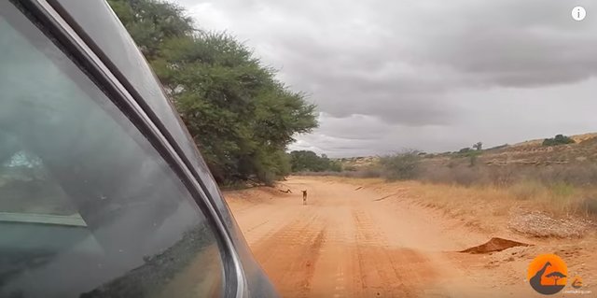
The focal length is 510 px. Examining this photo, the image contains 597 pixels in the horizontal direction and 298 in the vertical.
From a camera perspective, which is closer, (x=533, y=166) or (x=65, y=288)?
(x=65, y=288)

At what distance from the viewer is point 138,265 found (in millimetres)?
1341

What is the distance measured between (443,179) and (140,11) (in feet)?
59.6

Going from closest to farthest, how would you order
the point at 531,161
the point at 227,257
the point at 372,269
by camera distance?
the point at 227,257, the point at 372,269, the point at 531,161

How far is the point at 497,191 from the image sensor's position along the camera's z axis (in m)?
17.8

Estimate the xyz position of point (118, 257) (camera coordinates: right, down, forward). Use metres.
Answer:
(-0.45, 0.27, 1.29)

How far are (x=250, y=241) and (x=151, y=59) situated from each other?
15.7 metres

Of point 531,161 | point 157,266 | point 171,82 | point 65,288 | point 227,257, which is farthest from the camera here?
point 531,161

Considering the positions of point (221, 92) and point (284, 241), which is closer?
point (284, 241)

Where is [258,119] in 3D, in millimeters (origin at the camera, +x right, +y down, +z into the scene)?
(-2175, -1638, 28234)

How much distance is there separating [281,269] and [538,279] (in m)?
3.54

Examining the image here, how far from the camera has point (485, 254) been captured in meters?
9.41

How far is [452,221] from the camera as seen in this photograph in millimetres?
14781

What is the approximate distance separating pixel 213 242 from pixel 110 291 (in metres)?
0.51

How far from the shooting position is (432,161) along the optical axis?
4906cm

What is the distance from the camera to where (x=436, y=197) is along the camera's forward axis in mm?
20516

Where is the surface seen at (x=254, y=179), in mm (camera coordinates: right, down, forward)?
(-2812, 1953, 32656)

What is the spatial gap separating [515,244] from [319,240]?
13.0ft

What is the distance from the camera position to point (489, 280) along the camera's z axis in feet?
23.1

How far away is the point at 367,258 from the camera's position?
350 inches

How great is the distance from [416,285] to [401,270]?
1.05m

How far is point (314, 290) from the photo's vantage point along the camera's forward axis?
6371 mm

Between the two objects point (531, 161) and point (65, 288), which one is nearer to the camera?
point (65, 288)
